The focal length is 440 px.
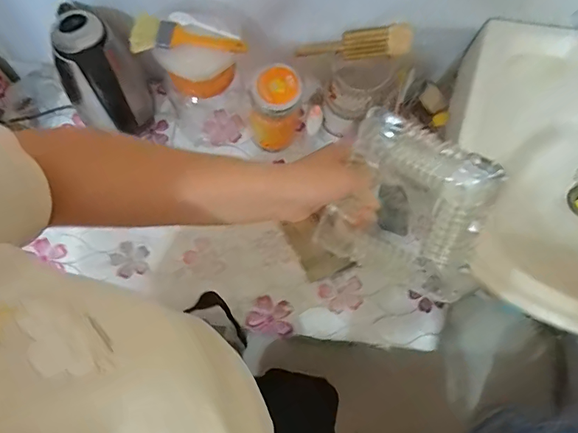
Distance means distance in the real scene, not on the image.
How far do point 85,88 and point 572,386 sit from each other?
1.533m

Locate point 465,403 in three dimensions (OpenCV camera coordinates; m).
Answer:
(0.541, 0.580, 1.343)

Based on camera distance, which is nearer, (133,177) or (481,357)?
(133,177)

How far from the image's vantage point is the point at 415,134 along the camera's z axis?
1.527 feet

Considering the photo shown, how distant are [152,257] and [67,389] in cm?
70.2

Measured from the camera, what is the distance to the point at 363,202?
46.6 centimetres

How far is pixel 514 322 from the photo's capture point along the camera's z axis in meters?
1.404

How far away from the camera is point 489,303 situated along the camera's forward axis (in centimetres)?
141.4

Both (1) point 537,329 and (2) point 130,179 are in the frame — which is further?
(1) point 537,329

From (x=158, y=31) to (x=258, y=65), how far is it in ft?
0.615

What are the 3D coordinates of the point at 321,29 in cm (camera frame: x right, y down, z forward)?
(5.2, -31.1, 75.9)

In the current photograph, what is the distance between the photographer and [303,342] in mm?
1332

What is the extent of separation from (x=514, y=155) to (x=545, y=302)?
23.7cm

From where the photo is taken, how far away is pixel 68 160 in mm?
329

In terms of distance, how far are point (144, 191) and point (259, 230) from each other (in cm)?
54.1

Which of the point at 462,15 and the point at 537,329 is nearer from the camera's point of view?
the point at 462,15

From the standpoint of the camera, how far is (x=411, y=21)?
2.437 feet

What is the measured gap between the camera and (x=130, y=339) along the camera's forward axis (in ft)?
0.766

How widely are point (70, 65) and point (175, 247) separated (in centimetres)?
37.3

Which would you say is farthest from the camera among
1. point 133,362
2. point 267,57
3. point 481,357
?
point 481,357

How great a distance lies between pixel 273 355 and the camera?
1321 millimetres

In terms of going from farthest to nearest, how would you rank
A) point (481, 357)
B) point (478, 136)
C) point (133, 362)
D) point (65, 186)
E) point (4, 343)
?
1. point (481, 357)
2. point (478, 136)
3. point (65, 186)
4. point (133, 362)
5. point (4, 343)

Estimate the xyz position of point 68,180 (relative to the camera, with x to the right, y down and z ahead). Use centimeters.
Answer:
(-17.4, -2.8, 33.5)
